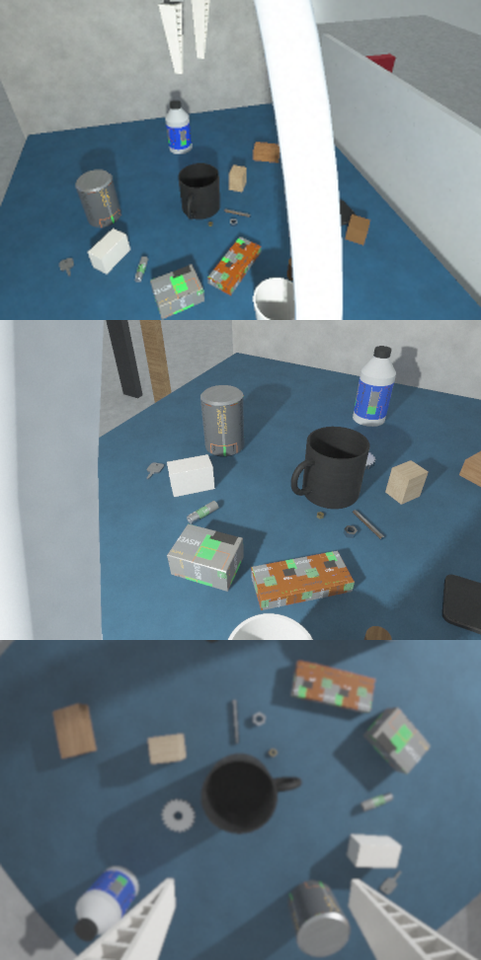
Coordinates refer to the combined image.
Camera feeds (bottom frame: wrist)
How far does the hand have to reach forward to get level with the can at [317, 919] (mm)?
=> 245 mm.
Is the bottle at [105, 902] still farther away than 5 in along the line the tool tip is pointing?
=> Yes.
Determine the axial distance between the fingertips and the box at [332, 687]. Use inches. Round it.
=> 13 in.
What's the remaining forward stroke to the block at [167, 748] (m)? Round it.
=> 0.30 m.
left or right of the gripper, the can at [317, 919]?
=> Right.
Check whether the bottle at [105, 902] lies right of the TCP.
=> No.
